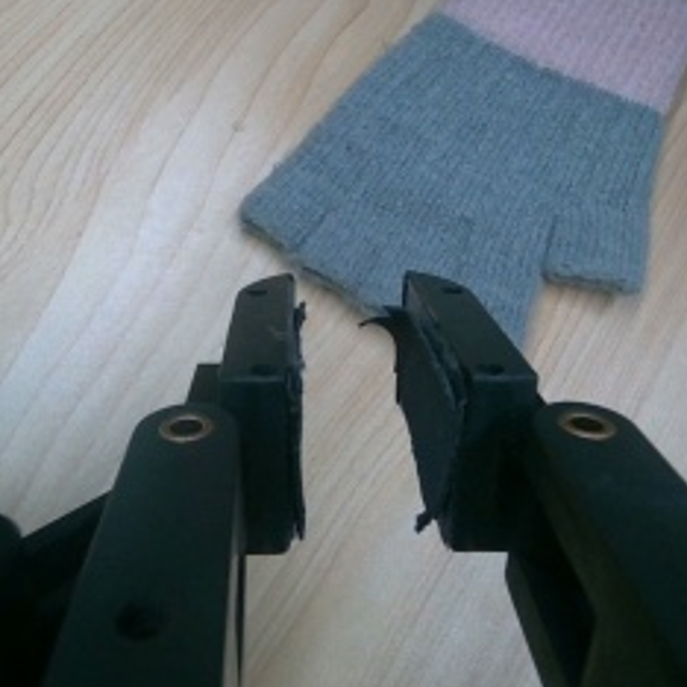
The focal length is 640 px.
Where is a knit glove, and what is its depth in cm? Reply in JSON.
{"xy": [468, 174], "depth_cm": 20.7}
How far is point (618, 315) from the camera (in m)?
0.193
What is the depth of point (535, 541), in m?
0.077
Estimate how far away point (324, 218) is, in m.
0.196
